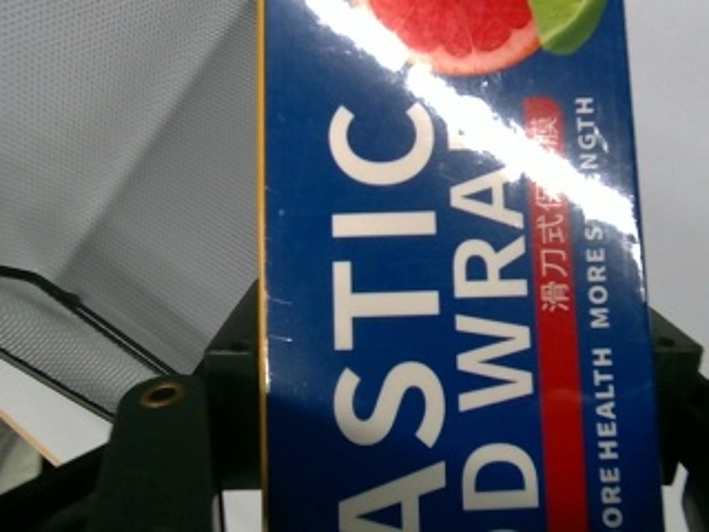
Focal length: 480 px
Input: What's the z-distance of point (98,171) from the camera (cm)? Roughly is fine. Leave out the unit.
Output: 35
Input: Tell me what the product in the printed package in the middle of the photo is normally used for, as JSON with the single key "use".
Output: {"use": "covering or wrapping food to keep it fresh"}
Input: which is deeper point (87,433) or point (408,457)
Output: point (87,433)
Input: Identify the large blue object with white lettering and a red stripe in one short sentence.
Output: It is a box of plastic food wrap.
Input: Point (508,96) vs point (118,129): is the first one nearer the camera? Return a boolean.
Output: true
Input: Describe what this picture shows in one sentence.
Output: A shiny blue package with large sideways white lettering, a red stripe and pictures of citrus fruit is seen close up in front of dark gripper parts, with grey mesh fabric to the left.
